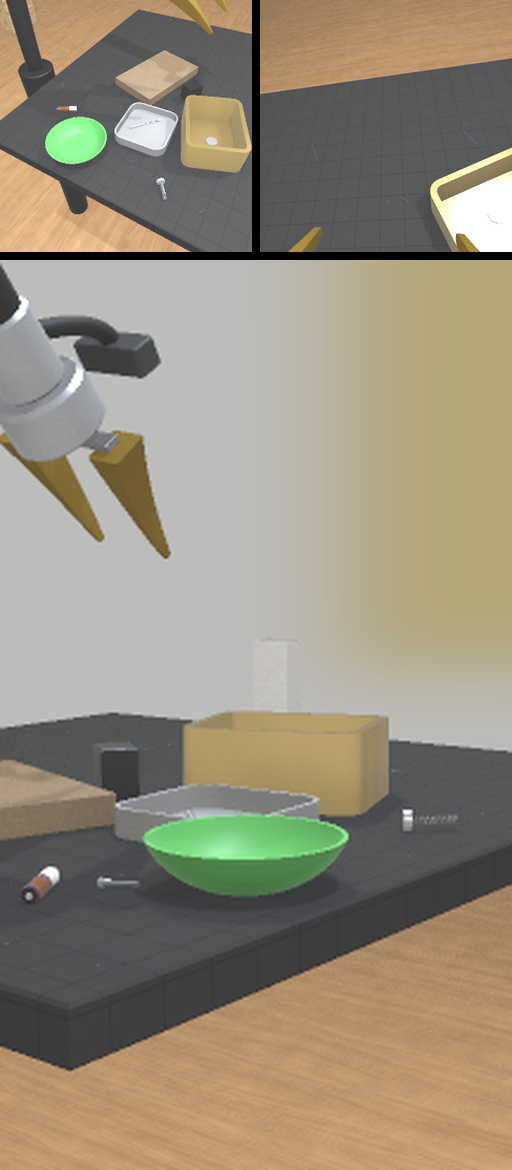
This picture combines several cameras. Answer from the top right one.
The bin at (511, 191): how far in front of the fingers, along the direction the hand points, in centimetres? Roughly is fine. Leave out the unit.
18
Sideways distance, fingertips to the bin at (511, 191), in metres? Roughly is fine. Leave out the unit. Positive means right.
0.16
